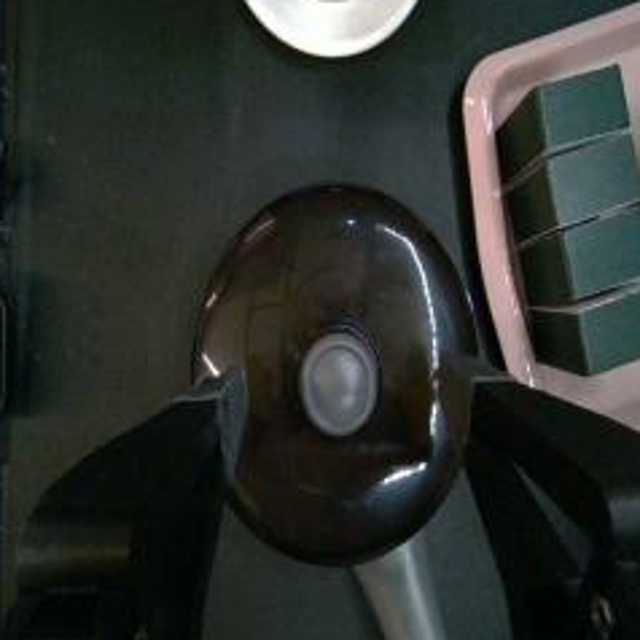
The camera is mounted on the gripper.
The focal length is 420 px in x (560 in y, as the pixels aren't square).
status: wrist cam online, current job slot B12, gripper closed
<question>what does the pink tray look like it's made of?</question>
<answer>smooth plastic, by the look of it</answer>
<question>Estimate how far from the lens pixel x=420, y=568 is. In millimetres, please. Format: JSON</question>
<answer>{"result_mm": 184}</answer>
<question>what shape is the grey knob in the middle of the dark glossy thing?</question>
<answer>round, slightly oval</answer>
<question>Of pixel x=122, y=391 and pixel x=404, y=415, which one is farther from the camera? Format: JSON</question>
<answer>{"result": "pixel x=122, y=391"}</answer>
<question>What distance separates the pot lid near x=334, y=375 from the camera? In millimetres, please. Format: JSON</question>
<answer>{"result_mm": 134}</answer>
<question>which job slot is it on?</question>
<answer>B12</answer>
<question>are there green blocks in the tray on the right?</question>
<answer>Yes, there are green blocks sitting in the tray.</answer>
